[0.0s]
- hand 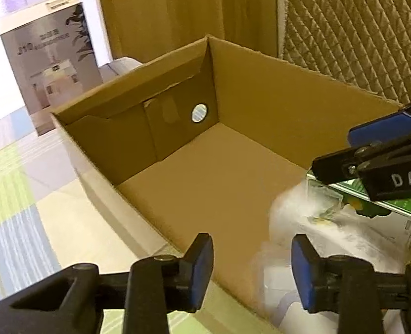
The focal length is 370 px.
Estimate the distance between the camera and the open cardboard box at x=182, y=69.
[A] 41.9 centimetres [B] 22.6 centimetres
A
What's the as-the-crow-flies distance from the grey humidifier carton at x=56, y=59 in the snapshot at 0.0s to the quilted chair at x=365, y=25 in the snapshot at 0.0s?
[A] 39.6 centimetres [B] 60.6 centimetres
B
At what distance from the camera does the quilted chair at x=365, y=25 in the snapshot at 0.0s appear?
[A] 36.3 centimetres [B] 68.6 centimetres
B
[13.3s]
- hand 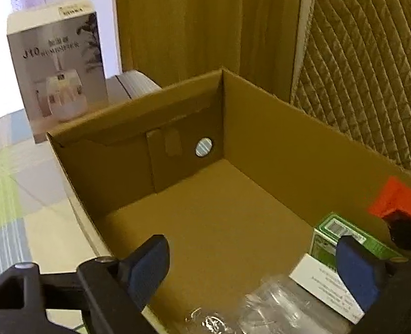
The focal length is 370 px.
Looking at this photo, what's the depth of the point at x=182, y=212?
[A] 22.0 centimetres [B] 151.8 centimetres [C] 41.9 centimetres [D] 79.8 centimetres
C
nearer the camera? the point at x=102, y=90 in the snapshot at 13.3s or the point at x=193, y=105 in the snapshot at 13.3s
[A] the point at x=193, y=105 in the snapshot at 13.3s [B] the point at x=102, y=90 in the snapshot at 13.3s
A
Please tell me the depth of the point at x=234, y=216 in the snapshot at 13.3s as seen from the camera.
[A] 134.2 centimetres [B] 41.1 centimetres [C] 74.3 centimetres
B
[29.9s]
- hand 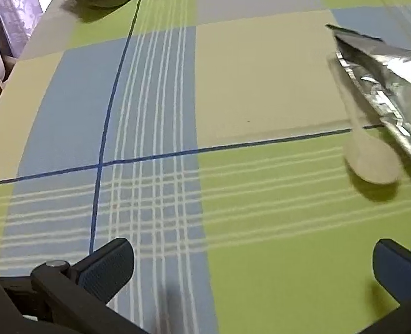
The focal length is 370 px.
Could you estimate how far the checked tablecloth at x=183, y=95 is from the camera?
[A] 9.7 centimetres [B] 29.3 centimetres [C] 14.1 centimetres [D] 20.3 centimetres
B
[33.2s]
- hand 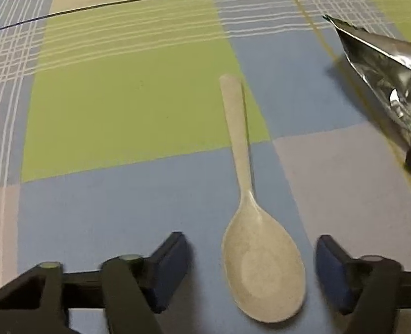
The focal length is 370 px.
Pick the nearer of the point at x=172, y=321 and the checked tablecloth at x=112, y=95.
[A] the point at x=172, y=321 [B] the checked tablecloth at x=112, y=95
A
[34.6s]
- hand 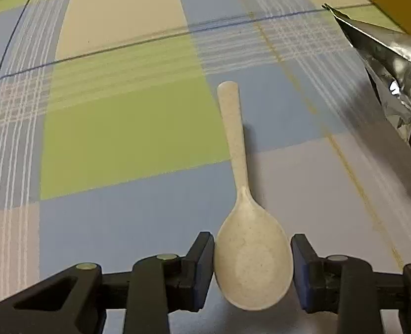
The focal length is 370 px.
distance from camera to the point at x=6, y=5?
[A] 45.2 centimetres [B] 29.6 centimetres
A
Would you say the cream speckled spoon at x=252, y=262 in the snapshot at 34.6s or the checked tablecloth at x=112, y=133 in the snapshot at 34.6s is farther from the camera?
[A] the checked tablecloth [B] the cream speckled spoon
A
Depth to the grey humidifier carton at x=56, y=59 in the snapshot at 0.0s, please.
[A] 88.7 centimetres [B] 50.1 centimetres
B
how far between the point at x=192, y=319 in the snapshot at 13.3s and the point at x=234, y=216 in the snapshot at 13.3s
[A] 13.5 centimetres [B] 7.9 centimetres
A
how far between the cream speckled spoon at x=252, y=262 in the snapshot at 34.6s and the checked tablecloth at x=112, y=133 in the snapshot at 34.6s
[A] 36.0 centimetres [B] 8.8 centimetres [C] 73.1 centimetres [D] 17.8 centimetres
D
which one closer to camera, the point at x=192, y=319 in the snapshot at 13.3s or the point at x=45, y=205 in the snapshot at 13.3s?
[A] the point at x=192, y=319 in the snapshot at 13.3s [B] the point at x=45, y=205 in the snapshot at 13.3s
A
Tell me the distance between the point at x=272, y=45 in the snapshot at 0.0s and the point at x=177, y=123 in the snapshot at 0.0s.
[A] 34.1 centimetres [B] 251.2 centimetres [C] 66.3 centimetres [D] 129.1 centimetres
C
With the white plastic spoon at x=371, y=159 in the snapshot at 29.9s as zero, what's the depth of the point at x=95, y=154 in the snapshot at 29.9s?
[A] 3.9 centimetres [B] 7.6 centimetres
A
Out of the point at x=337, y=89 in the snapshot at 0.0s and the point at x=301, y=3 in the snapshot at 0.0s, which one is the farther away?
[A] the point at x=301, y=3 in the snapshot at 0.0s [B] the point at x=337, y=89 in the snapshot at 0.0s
A
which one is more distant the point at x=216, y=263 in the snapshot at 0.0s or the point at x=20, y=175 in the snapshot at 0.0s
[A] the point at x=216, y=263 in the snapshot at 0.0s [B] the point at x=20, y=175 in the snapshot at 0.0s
B
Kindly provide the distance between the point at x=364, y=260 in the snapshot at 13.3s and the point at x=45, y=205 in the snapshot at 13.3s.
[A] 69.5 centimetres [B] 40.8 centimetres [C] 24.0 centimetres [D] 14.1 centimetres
B
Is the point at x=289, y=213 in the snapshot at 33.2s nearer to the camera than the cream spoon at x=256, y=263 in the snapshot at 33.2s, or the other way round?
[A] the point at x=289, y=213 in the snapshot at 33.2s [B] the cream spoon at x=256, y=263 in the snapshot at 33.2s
B
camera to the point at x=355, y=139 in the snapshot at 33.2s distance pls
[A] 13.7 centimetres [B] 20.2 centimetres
B
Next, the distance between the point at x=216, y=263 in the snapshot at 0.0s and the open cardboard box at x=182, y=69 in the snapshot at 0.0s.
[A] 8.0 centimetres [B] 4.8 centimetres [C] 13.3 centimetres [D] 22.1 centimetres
D
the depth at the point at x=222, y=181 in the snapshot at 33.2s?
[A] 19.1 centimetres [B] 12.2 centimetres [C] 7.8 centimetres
A
